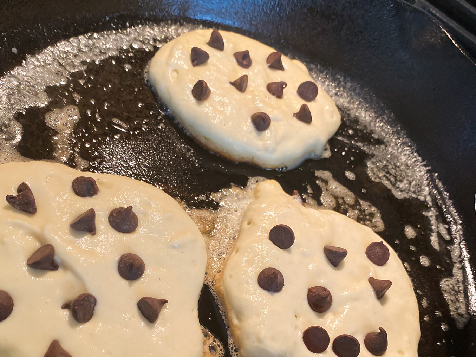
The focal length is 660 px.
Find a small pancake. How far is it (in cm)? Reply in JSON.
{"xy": [243, 102], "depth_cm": 33.3}
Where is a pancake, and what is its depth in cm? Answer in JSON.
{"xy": [325, 306], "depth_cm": 28.7}
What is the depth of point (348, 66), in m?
0.377
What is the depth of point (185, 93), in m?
0.328
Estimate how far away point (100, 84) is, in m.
0.332
